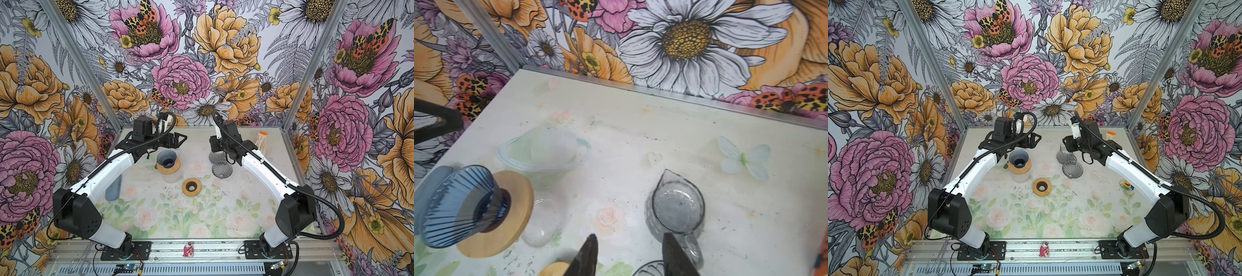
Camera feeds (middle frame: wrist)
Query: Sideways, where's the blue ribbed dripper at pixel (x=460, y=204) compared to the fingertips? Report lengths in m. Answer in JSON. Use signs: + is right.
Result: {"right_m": -0.248}
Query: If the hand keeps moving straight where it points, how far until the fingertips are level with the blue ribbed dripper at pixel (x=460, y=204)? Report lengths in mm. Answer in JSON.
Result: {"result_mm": 124}
